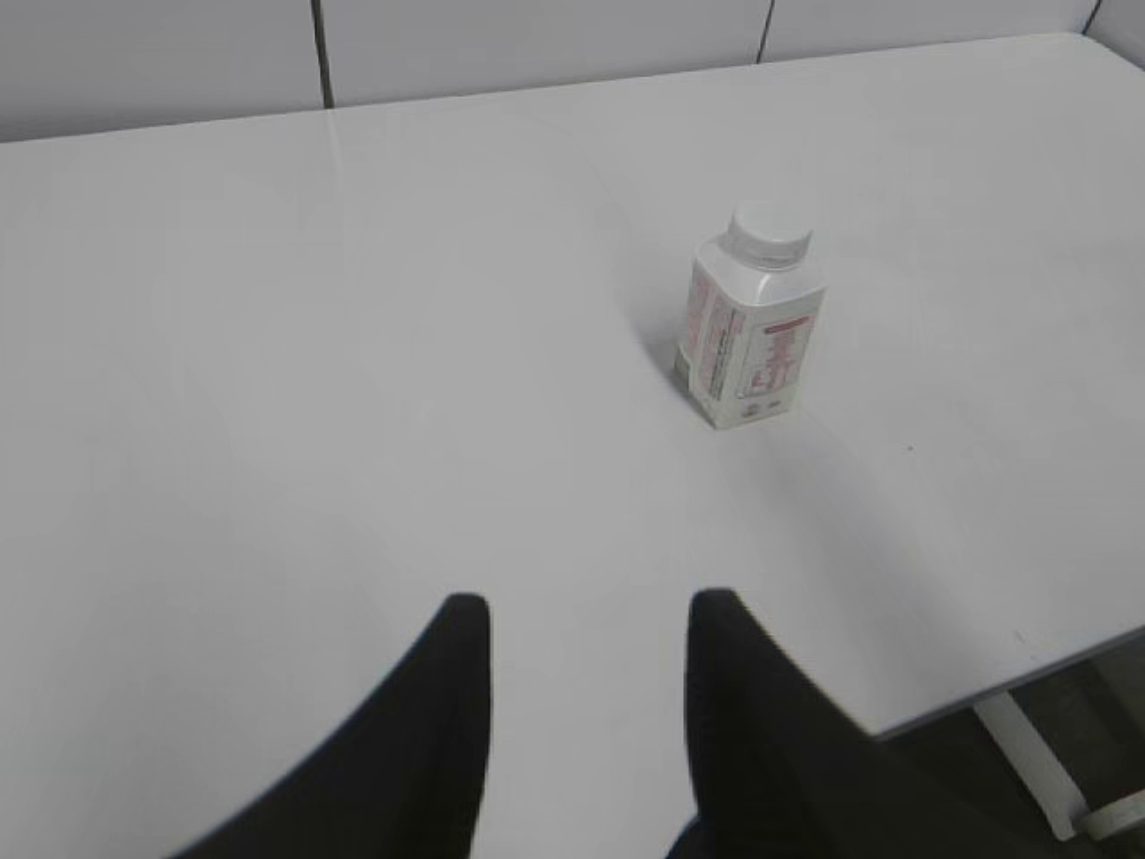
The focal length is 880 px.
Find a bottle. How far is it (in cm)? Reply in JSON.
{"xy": [757, 287], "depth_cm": 39.3}
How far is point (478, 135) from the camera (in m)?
0.635
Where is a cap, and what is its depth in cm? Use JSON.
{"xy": [770, 237], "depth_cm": 38.4}
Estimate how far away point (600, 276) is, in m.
0.533
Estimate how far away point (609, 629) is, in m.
0.369
